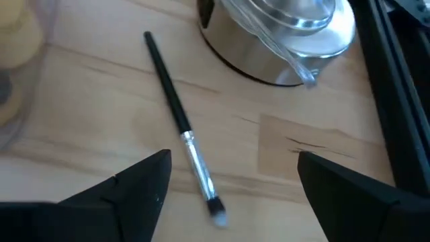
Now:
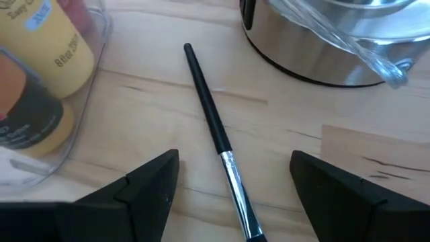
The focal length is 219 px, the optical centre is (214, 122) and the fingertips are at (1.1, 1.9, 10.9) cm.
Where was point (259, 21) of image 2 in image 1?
[215, 22]
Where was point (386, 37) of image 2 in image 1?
[305, 51]
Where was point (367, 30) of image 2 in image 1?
[293, 44]
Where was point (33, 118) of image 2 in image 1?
out of view
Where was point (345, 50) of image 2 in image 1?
[281, 57]
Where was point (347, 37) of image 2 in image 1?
[282, 47]
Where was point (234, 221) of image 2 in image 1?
[195, 188]
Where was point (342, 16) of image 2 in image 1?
[275, 29]
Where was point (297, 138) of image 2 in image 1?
[241, 122]
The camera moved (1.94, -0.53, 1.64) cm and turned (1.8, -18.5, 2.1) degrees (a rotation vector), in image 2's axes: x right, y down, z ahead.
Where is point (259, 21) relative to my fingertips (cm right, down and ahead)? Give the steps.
Same point in image 1: (215, 22)
Lens distortion: small
Corrected for the turn = (215, 22) rotated by (-1.8, 18.5, -2.1) degrees = (284, 24)
Parallax in x = 284 - 259 = 25 px
Pixels from centre = 284 - 214 = 70 px
Depth = (focal length · move right - pixels from centre · move ahead) / parallax = (219 · 1.94 - 70 · 1.64) / 25 = (424.86 - 114.8) / 25 = 310.06 / 25 = 12.4 cm
Right of the camera = (x - centre x) · depth / focal length = (259 - 214) · 12.4 / 219 = 2.5 cm
Down from the camera = (y - centre y) · depth / focal length = (21 - 122) · 12.4 / 219 = -5.7 cm
From the fingertips = (right, down, depth) - fingertips = (2.5, -5.7, 12.4) - (1.1, 1.9, 10.9) = (1.4, -7.6, 1.5) cm
Between the fingers? no
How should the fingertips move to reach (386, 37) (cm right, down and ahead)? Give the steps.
Same point in image 1: (305, 51)
Lens distortion: small
Corrected for the turn = (305, 51) rotated by (-1.8, 18.5, -2.1) degrees = (399, 38)
Parallax in x = 399 - 386 = 13 px
Pixels from centre = 399 - 214 = 185 px
Depth = (focal length · move right - pixels from centre · move ahead) / parallax = (219 · 1.94 - 185 · 1.64) / 13 = (424.86 - 303.4) / 13 = 121.46 / 13 = 9.3 cm
Right of the camera = (x - centre x) · depth / focal length = (386 - 214) · 9.3 / 219 = 7.3 cm
Down from the camera = (y - centre y) · depth / focal length = (37 - 122) · 9.3 / 219 = -3.6 cm
From the fingertips = (right, down, depth) - fingertips = (7.3, -3.6, 9.3) - (1.1, 1.9, 10.9) = (6.2, -5.5, -1.6) cm
Between the fingers? no
